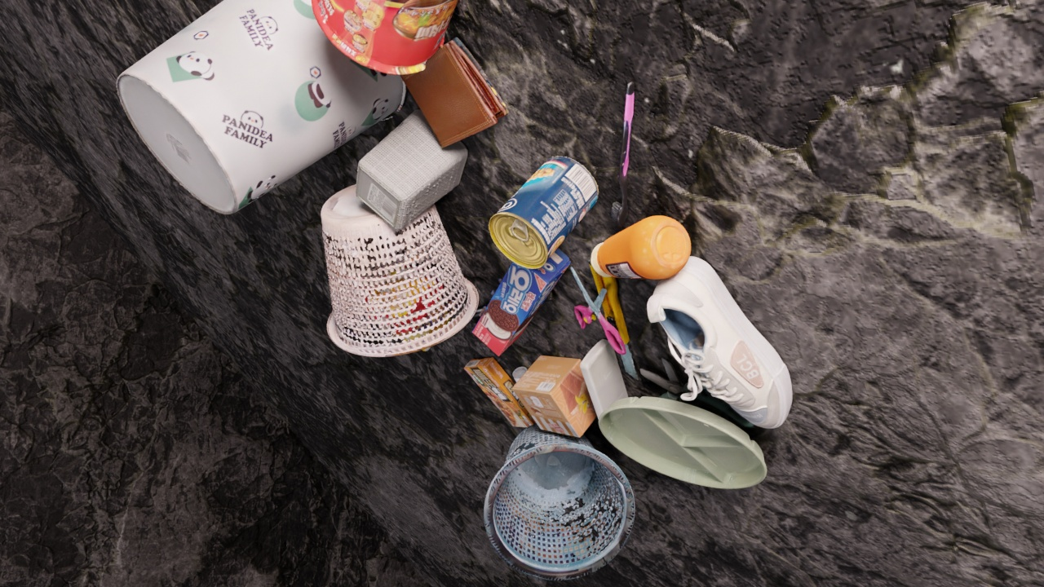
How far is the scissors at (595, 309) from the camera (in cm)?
96.4
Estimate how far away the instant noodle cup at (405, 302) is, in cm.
125.3
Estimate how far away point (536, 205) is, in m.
0.783
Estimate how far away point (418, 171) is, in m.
0.897
